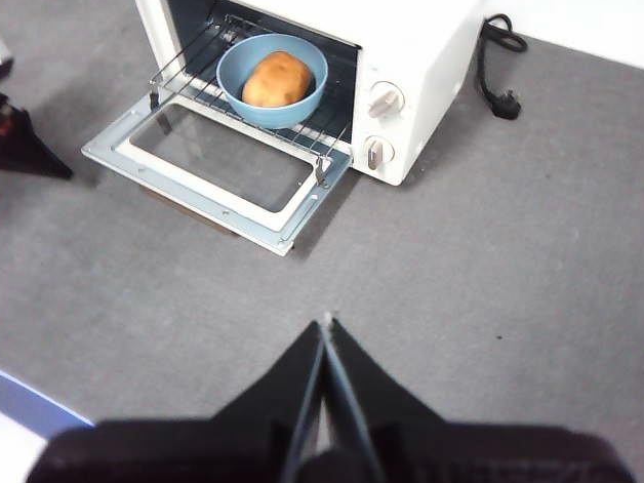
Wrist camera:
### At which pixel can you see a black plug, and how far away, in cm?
<505, 103>, 65 cm

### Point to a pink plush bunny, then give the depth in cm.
pink plush bunny not visible

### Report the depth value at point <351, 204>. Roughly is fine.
58 cm

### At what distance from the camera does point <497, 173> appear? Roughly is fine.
61 cm

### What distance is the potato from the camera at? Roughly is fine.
49 cm

